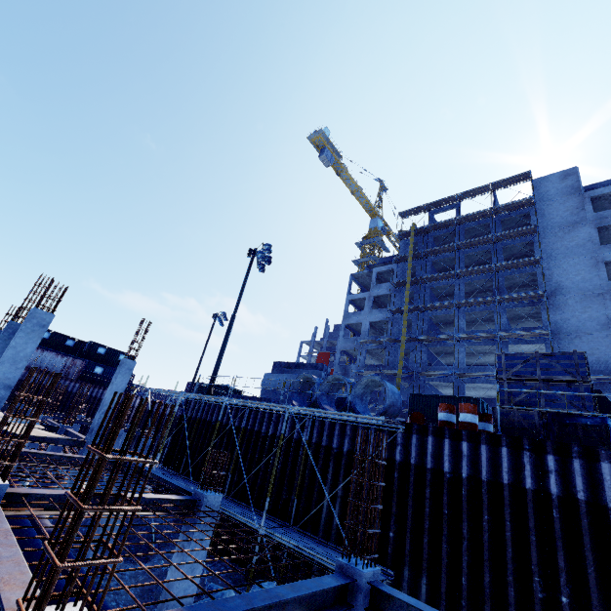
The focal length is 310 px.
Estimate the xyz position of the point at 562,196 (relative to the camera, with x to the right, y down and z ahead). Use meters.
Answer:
(28.09, -11.89, 34.22)

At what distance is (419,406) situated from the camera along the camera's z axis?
28.9 m

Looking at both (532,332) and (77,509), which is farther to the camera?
(532,332)

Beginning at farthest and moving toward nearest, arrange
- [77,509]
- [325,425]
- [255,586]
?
[325,425], [255,586], [77,509]

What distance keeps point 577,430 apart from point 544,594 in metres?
4.06

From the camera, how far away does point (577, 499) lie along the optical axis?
735 centimetres

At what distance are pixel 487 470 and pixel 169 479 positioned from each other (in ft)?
32.1

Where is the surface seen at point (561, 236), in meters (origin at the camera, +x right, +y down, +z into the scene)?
(26.58, -7.14, 32.50)

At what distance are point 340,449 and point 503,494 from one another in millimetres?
5246

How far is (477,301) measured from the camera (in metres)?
33.7

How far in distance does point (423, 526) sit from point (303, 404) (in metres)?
7.38

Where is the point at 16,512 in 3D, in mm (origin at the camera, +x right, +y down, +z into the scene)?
(-5517, 3954, 5934)

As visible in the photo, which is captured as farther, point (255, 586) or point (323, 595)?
point (255, 586)

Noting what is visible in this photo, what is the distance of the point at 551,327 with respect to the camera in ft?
96.8

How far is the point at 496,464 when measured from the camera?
8658mm

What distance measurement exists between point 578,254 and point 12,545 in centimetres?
4154

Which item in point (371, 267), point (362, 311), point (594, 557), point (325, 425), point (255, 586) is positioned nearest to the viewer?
point (594, 557)

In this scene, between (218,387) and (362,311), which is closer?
(218,387)

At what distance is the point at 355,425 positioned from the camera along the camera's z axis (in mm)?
11756

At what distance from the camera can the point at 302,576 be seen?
34.1ft

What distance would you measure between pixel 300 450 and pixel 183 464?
777cm

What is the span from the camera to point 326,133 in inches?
2147

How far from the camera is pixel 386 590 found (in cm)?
534
